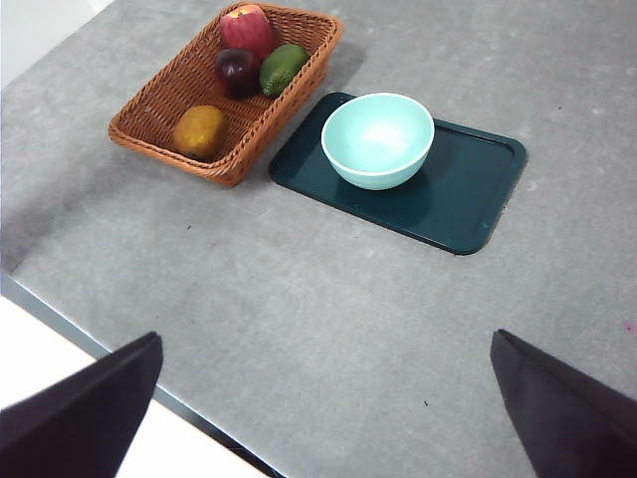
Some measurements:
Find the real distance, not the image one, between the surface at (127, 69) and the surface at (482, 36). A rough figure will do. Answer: ~53 cm
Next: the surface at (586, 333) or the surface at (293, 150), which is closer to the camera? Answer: That's the surface at (586, 333).
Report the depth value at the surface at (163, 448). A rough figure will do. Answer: It's about 39 cm away.
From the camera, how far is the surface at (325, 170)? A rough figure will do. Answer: About 53 cm.
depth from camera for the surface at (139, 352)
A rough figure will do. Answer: Approximately 11 cm.
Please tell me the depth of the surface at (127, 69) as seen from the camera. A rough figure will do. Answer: Close to 70 cm.
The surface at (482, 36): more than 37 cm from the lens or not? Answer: Yes
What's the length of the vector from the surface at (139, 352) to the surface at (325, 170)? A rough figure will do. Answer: Best guess: 44 cm.
